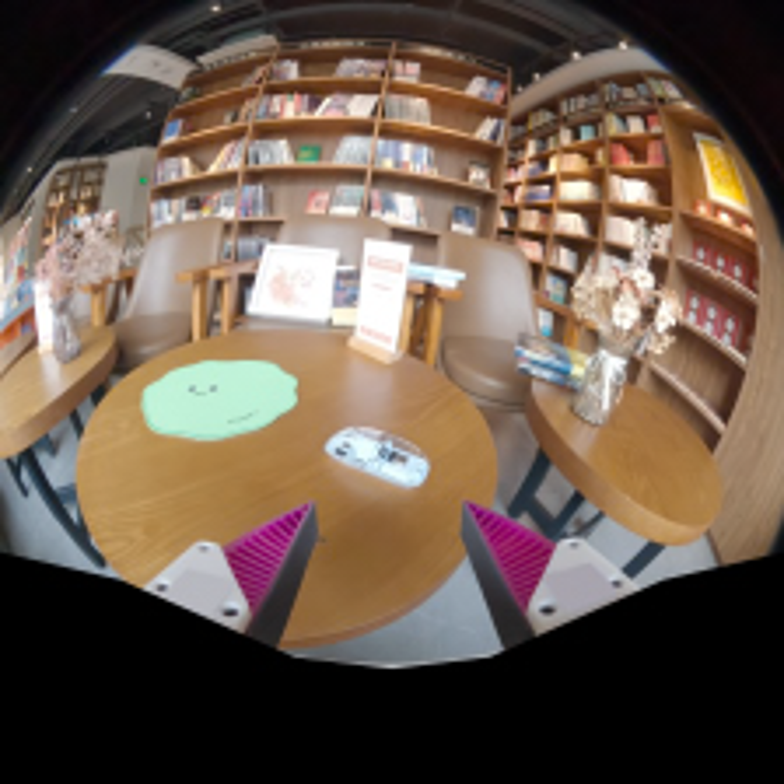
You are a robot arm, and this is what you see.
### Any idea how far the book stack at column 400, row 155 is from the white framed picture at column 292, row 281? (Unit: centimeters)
128.5 centimetres.

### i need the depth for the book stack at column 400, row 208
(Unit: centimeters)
173.7 centimetres.

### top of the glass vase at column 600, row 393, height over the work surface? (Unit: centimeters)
15.2 centimetres.

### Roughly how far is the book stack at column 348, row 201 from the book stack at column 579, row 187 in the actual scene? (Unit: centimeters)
209.5 centimetres.

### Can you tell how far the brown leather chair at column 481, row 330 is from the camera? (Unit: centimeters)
119.7 centimetres.

